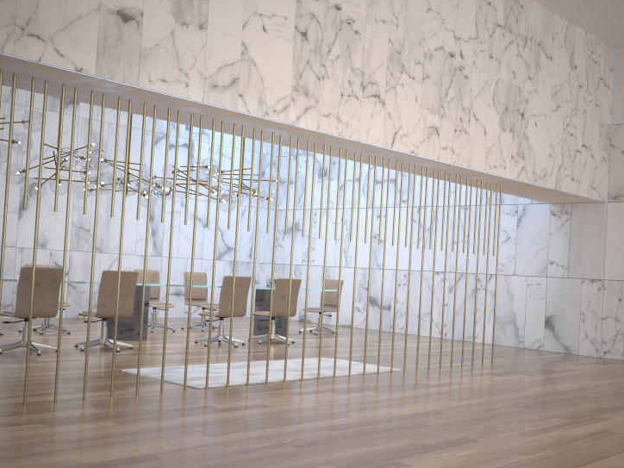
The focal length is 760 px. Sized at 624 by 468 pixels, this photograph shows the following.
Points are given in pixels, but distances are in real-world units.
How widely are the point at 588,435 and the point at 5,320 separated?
1047 centimetres

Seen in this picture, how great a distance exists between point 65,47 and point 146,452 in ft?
9.94

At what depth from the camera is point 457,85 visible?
9197 millimetres

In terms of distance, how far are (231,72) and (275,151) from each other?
437 inches

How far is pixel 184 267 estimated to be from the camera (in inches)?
634

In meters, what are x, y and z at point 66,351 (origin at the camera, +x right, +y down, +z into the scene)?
(-2.94, 1.41, 9.24)

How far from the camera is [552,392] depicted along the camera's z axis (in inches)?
309

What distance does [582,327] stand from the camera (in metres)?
12.3

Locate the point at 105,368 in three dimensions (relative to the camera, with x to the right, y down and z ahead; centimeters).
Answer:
(-213, 139, 794)

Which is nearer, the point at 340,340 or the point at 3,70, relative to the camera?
the point at 3,70

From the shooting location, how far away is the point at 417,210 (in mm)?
14898

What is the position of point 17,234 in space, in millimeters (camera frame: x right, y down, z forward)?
(-5166, 19, 13623)

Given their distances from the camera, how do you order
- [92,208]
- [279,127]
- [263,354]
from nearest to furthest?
[279,127] → [263,354] → [92,208]

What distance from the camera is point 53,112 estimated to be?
14.1 m

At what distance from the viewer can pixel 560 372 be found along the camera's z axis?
9676 mm

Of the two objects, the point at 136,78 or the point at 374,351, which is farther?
the point at 374,351

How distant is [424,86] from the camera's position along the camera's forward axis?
28.7ft

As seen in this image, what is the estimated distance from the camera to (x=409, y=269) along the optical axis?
9010 millimetres

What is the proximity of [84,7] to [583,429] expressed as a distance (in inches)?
197

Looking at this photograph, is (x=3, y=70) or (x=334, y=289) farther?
(x=334, y=289)

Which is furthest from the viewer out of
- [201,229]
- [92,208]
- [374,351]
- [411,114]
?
[201,229]

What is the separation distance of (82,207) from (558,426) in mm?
10742

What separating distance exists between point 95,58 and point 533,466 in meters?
4.25
